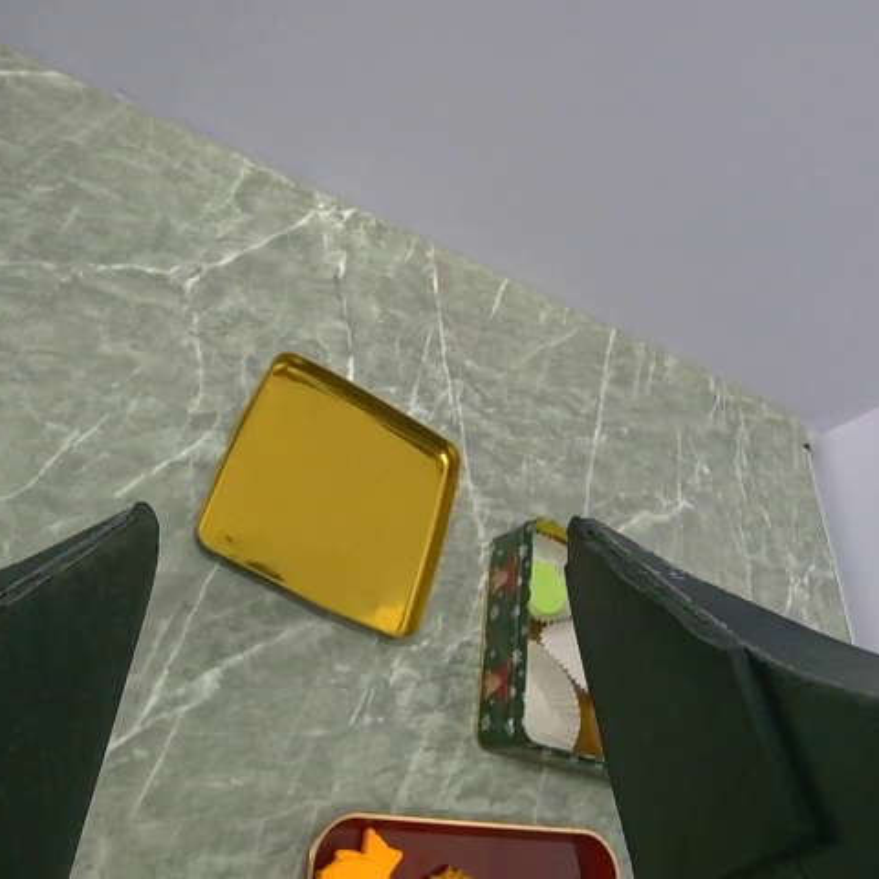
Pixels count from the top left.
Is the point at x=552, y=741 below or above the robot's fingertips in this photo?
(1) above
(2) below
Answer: 2
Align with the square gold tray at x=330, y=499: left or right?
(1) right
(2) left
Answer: 2
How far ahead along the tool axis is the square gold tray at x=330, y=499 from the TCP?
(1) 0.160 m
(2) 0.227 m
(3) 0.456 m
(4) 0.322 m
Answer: 2
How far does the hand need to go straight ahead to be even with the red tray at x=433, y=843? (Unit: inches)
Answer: 0.5 in
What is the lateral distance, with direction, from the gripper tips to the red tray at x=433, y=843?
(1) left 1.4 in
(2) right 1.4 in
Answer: 2
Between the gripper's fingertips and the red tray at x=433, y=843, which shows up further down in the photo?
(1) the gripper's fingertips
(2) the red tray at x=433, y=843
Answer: 2
